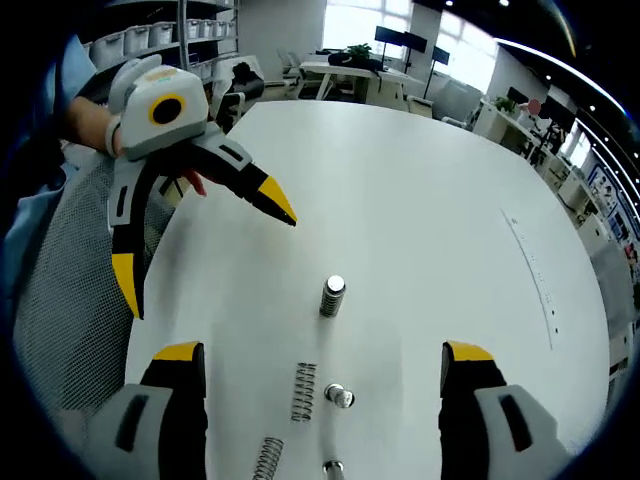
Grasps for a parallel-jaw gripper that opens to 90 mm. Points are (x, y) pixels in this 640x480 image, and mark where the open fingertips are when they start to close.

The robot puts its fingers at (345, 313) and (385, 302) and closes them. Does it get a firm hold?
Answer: No

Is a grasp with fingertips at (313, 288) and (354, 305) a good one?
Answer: Yes

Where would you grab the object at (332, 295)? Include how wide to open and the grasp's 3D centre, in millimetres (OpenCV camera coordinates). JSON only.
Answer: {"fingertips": [[299, 293], [365, 304]], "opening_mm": 55, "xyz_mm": [7, 42, 167]}

